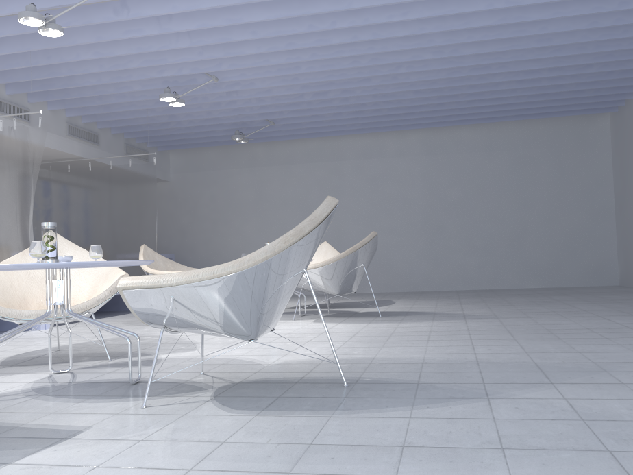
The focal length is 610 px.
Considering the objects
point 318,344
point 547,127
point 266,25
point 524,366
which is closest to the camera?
point 524,366

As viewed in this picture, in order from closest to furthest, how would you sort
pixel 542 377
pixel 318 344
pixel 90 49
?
pixel 542 377
pixel 318 344
pixel 90 49

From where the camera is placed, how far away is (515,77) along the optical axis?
681 cm

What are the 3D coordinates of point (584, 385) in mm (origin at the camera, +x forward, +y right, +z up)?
(2234, 989, -546)

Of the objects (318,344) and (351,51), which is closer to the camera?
(318,344)

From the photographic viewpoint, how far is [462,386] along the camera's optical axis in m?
2.30

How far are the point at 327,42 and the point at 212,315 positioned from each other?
3919 millimetres

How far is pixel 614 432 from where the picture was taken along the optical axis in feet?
5.37

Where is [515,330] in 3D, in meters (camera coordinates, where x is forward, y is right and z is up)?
(3.97, 1.30, -0.61)

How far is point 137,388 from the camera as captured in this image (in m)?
2.53

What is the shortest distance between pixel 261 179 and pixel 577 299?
5.43m

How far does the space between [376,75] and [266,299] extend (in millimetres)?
4735

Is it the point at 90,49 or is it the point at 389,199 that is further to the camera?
the point at 389,199

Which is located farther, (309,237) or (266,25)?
(266,25)

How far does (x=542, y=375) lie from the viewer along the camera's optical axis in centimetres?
244

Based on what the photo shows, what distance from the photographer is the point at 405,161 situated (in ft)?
31.4

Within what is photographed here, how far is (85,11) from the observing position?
4.82 metres

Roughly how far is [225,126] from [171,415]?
23.0 ft

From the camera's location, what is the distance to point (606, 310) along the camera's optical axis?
513 centimetres

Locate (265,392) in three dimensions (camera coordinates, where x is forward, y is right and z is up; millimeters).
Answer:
(2341, -197, -599)

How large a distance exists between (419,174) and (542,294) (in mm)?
2867

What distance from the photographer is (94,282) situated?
373 centimetres

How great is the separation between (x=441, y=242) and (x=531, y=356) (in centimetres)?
656
